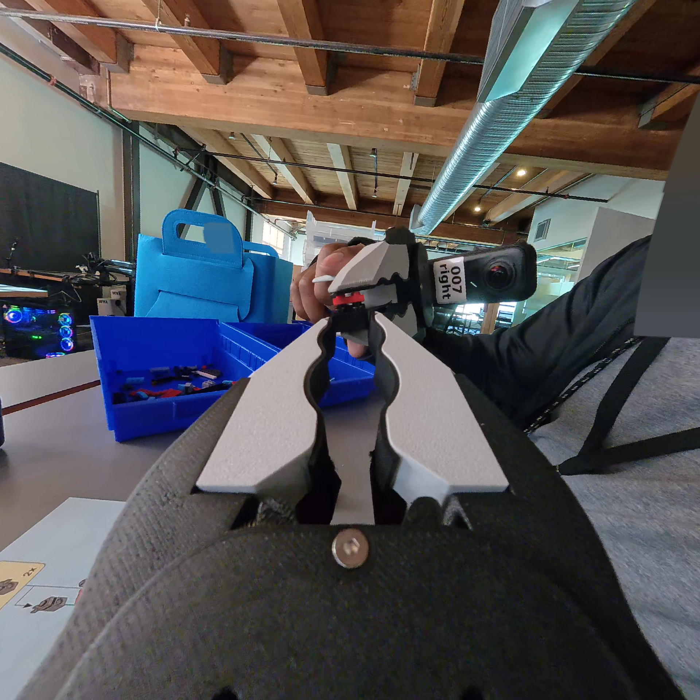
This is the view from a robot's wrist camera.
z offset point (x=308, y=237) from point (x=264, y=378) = 1.8m
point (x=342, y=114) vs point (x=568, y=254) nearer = point (x=342, y=114)
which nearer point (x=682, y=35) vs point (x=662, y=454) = point (x=662, y=454)
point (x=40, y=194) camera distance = 3.3m
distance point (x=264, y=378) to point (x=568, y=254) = 6.4m
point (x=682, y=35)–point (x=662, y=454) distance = 4.2m
